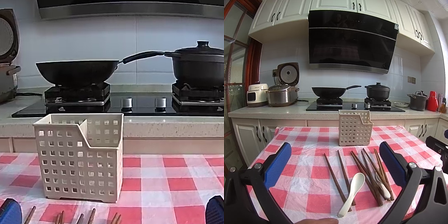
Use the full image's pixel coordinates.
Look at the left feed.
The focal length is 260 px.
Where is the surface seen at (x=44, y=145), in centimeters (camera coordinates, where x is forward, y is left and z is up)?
(43.4, 11.7, -5.7)

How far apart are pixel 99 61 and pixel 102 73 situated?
0.205 feet

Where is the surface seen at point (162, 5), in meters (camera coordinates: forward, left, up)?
(1.040, -0.216, 0.465)

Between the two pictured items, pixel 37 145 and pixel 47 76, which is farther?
pixel 47 76

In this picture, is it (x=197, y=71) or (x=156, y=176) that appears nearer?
(x=156, y=176)

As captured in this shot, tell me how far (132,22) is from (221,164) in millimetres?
814

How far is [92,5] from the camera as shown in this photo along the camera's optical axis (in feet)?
3.476

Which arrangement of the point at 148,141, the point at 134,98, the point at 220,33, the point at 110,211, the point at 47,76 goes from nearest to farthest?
the point at 110,211, the point at 148,141, the point at 47,76, the point at 134,98, the point at 220,33

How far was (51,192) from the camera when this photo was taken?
1.485 ft

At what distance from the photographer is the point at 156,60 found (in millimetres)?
1195

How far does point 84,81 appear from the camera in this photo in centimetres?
87.8

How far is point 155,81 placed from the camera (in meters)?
1.210

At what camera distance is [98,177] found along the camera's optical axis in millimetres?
431

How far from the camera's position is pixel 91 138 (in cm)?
49.9

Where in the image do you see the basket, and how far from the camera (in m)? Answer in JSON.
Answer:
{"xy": [82, 158], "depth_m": 0.427}

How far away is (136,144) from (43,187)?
26.9 centimetres

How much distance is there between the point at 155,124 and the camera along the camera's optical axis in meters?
0.633

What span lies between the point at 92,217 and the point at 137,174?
19.1 cm
